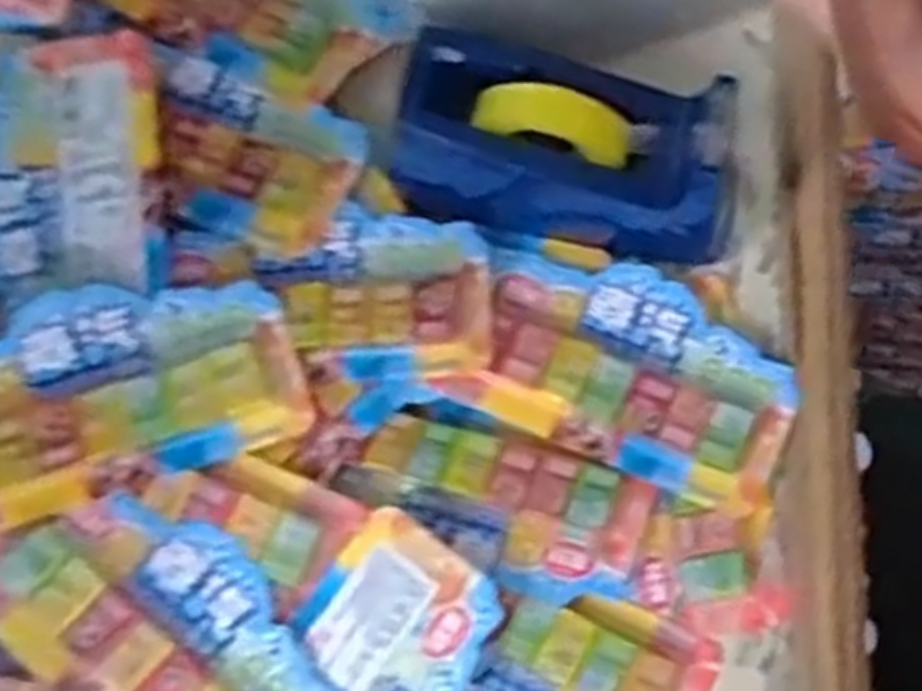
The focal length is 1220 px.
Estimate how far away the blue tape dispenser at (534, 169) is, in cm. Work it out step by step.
Opposite edges: (392, 121), (732, 184)
Actual size ≈ 13.6 cm
Apparent size = √((732 - 392)² + (184 - 121)²) = 346 px
Distance from the camera = focal length · actual size / apparent size = 1220 · 13.6 / 346 = 48.0 cm
